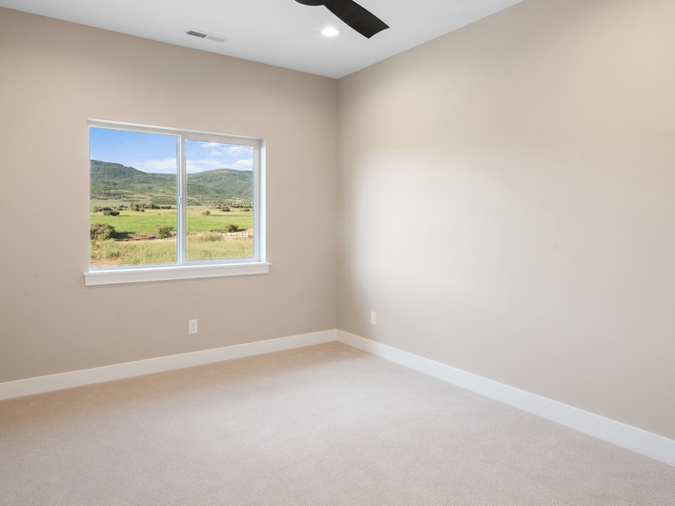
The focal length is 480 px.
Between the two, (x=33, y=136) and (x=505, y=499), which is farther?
(x=33, y=136)

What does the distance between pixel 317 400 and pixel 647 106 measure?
8.63 feet

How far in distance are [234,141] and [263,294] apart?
1424 millimetres

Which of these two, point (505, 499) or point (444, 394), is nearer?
point (505, 499)

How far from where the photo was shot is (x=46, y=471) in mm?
2377

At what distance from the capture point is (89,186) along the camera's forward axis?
3.59 meters

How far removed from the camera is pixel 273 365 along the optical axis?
4.04 m

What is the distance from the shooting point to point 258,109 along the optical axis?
4.28m

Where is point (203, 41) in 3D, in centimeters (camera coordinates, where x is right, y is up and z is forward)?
(-106, 168, 375)

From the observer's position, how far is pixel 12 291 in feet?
10.8

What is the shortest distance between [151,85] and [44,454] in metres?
2.65

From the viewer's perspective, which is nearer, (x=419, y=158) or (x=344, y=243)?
(x=419, y=158)

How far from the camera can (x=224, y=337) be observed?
4.19 metres

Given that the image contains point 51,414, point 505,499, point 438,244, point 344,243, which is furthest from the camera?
point 344,243

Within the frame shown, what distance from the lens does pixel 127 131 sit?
3.81 metres

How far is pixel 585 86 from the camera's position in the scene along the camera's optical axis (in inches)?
107

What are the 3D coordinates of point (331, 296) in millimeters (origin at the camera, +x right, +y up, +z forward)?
(-60, -436, 4818)

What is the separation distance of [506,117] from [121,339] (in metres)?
3.26

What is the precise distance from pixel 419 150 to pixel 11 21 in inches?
119

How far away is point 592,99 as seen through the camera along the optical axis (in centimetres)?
270

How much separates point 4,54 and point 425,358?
372 cm

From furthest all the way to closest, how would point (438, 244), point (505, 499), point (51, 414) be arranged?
point (438, 244)
point (51, 414)
point (505, 499)

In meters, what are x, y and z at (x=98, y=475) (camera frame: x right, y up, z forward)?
(-1.14, -1.07, 2.34)
